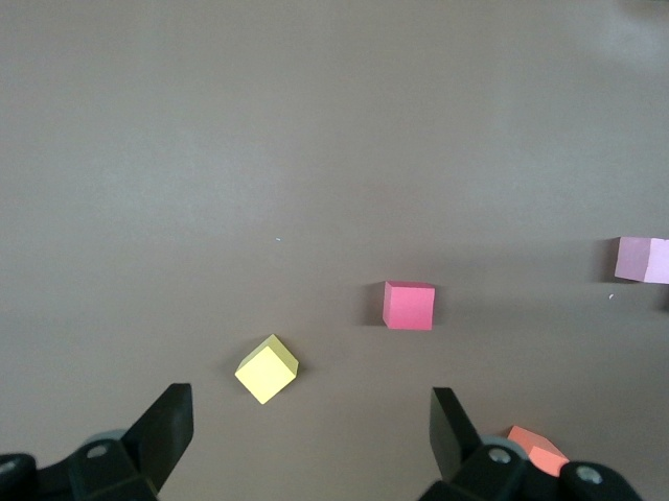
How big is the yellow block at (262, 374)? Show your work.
Real span ≈ 8.2 cm
Opposite edges: (246, 388), (290, 350)
Span in the image = sqrt((290 - 246)^2 + (388 - 350)^2) = 58 px
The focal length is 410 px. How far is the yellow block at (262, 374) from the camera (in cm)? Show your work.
Distance from the camera = focal length * real span / span in the image = 410 * 8.2 / 58 = 58.0 cm
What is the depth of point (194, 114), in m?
0.589
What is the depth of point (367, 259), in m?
0.616
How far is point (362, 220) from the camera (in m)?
0.610
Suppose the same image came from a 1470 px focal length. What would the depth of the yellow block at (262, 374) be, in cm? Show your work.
Distance from the camera = focal length * real span / span in the image = 1470 * 8.2 / 58 = 207.8 cm
